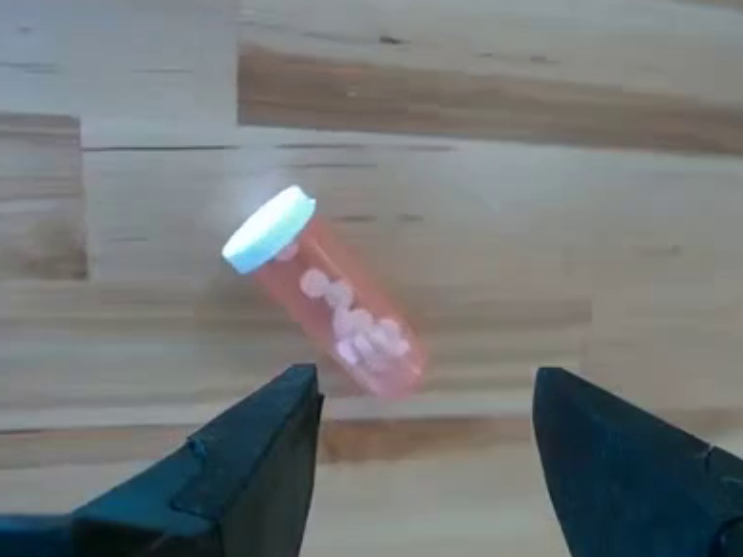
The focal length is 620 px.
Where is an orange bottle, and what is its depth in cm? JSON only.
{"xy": [330, 309], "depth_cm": 17.1}
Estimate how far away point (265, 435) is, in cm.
7.6
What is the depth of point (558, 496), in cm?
9.6
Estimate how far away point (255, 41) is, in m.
0.159
